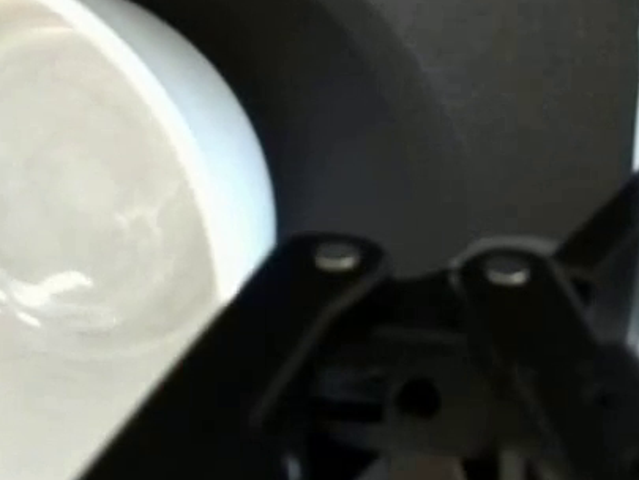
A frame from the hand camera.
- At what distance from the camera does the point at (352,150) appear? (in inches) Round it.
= 13
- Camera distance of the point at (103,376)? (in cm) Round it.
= 36
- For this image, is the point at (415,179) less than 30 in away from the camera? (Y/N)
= Y.
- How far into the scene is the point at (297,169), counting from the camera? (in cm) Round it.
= 33
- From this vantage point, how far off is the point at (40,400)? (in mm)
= 357
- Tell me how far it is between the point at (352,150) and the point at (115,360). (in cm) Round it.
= 10
